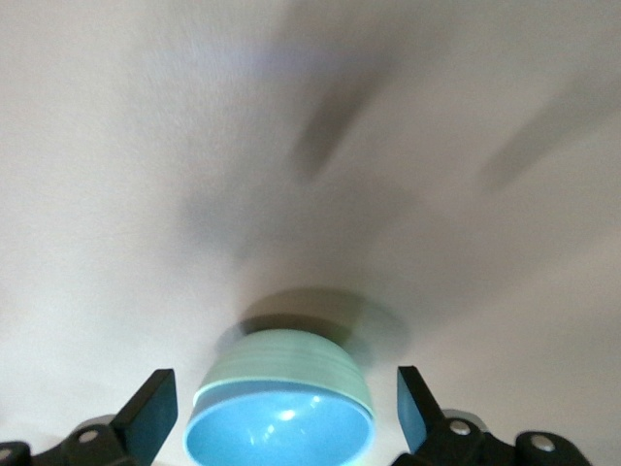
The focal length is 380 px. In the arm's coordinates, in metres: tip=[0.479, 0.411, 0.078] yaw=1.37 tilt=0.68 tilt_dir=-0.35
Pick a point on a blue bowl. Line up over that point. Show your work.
Blue bowl: pixel (273, 422)
Going straight down, the gripper lands at: (309, 240)
Error right in the image ≈ -0.029 m
Error up in the image ≈ -0.189 m
Image right, in the arm's axes = (cos(yaw), sin(yaw)) = (cos(1.37), sin(1.37)) = (0.199, 0.980)
Image up, in the arm's axes = (-sin(yaw), cos(yaw)) = (-0.980, 0.199)
Move = error right × image right + error up × image up = -0.029 × (0.199, 0.980) + (-0.189) × (-0.980, 0.199) = (0.179, -0.066) m
Target = tip + move = (0.479, 0.411) + (0.179, -0.066) = (0.658, 0.345) m
Length of the move = √(0.179² + (-0.066)²) = 0.191 m
Lined up already (within 0.02 m)? 0.191 ≥ 0.02, so no
